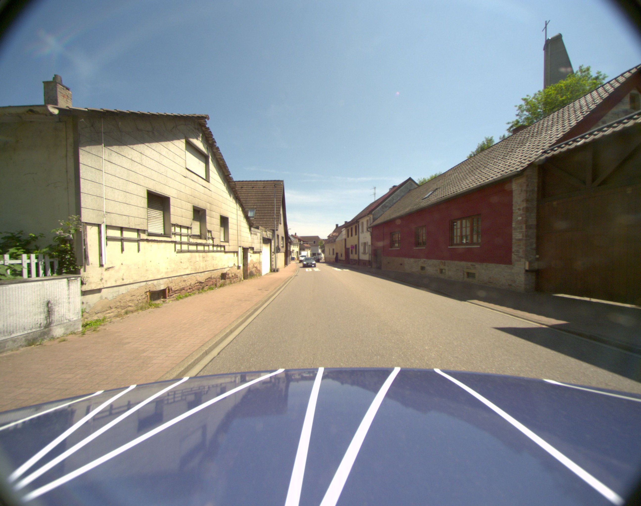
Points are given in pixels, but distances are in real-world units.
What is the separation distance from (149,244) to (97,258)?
4.94ft

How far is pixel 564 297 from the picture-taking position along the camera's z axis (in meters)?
7.29

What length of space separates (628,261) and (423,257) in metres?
9.27

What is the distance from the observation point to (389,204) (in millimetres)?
25646

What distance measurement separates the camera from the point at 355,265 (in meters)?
30.1

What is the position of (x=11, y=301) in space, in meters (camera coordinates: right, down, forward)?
(-4.59, 0.68, 3.33)

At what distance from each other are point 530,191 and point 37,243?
13.6 metres

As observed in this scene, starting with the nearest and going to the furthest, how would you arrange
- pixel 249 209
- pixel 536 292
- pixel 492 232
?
pixel 536 292, pixel 492 232, pixel 249 209

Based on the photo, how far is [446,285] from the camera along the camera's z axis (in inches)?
434

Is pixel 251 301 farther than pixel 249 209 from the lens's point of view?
No

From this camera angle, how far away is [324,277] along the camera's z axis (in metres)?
16.5

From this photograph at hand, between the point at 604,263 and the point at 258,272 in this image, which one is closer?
the point at 604,263

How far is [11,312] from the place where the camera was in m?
3.33

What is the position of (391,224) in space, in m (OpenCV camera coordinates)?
(6.24, -2.82, 20.23)

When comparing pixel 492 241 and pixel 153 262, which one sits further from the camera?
pixel 492 241

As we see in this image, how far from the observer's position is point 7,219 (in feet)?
14.2

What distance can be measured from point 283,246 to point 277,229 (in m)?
5.31

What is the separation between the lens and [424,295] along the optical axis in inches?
365

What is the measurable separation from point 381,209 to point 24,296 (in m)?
25.5

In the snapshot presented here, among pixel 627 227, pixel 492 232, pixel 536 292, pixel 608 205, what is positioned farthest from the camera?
pixel 492 232

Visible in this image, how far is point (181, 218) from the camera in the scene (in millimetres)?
7486

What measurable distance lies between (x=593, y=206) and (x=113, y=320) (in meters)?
13.1

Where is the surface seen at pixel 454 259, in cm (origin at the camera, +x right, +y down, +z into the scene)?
(710, 20, 1200)
